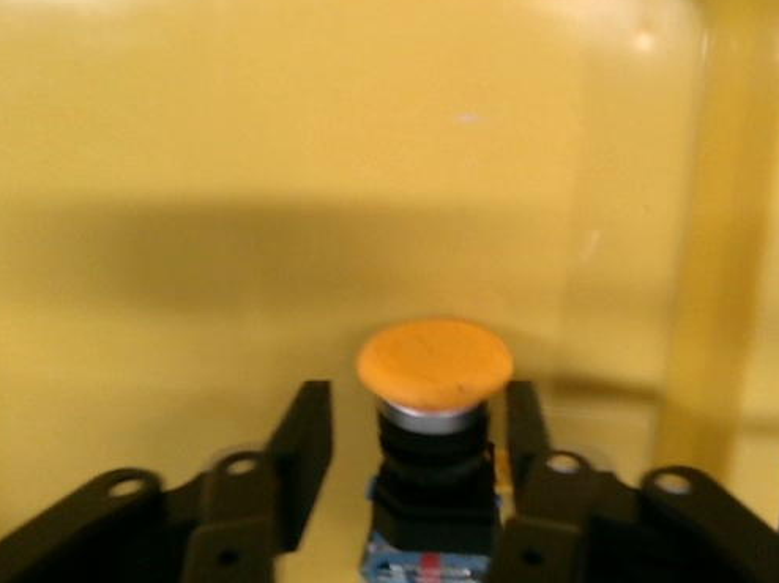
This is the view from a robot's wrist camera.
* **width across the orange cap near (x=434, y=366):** 1.5 inches
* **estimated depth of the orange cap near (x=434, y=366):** 6.0 inches
